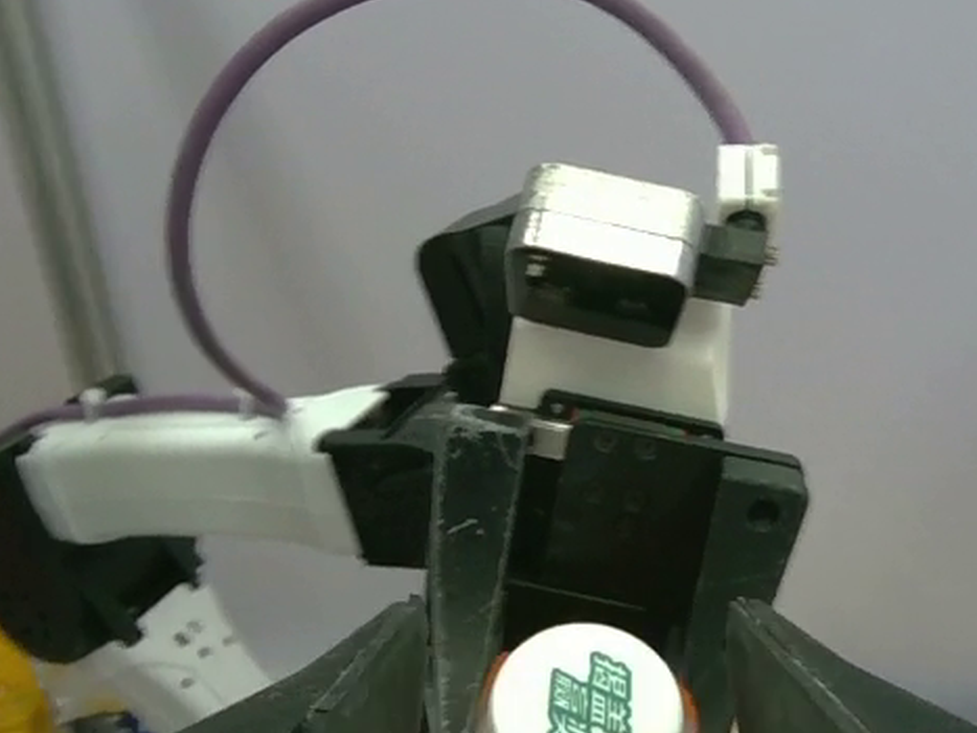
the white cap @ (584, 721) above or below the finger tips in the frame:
below
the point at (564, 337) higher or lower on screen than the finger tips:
higher
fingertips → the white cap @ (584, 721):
2.2 cm
